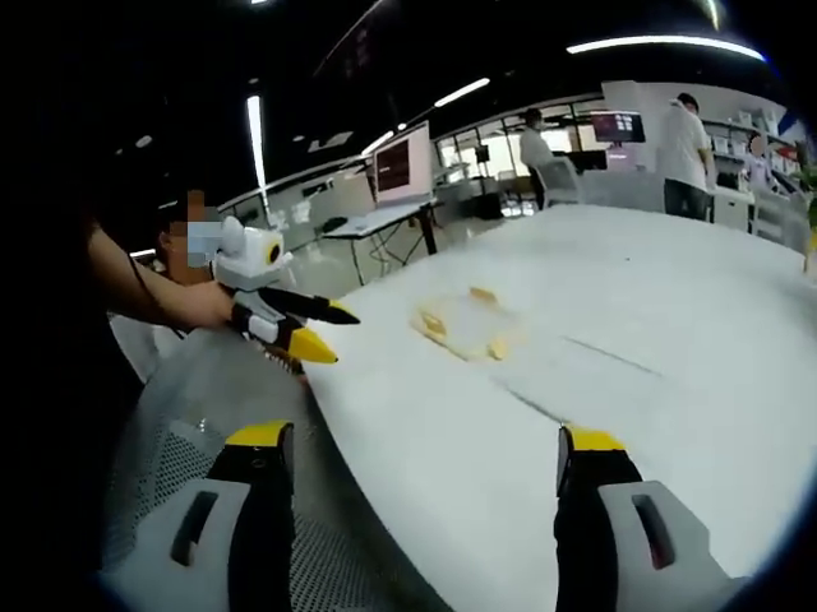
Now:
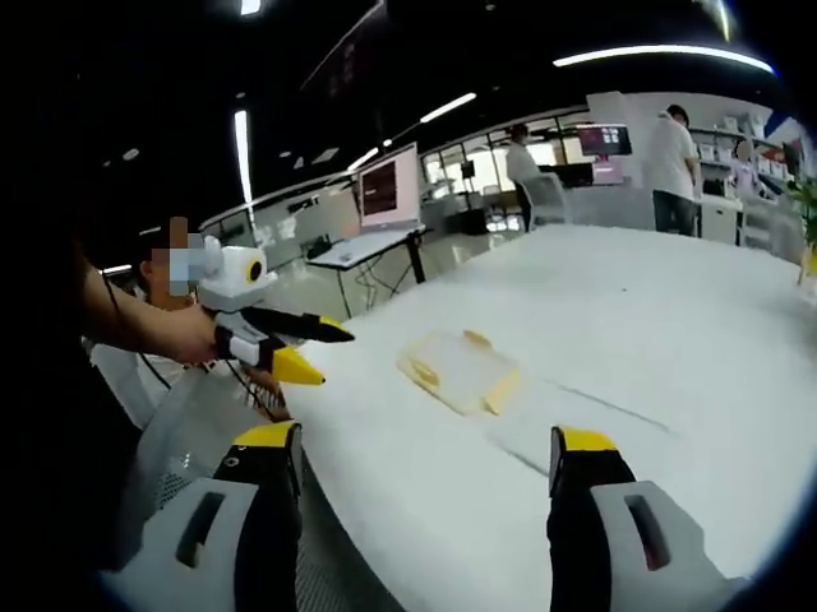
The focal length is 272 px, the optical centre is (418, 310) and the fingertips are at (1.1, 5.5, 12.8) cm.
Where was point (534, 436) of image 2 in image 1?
[536, 380]
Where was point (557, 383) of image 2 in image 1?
[561, 334]
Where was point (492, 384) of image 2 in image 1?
[497, 334]
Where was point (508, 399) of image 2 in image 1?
[512, 346]
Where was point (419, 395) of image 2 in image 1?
[427, 346]
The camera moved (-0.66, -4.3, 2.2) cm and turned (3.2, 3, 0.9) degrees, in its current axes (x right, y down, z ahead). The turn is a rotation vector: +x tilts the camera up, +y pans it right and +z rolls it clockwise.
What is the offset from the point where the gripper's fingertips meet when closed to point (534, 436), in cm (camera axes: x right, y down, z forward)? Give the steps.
Match in image 1: (536, 380)
Lens distortion: too large to triangulate
Depth by eye ≈ 23.6 cm
Right of the camera ≈ 11.7 cm
Down from the camera ≈ 12.8 cm
Offset = (right, down, depth) - fingertips = (11.7, 12.8, 23.6) - (1.1, 5.5, 12.8) = (10.6, 7.3, 10.8) cm
If I closed now, would that point be between the fingertips? no
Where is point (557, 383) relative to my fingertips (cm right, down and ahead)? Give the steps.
Match in image 1: (561, 334)
Lens distortion: too large to triangulate
Depth by eye ≈ 29.0 cm
Right of the camera ≈ 16.8 cm
Down from the camera ≈ 8.8 cm
Offset = (right, down, depth) - fingertips = (16.8, 8.8, 29.0) - (1.1, 5.5, 12.8) = (15.7, 3.3, 16.2) cm
If I closed now, would that point be between the fingertips? no
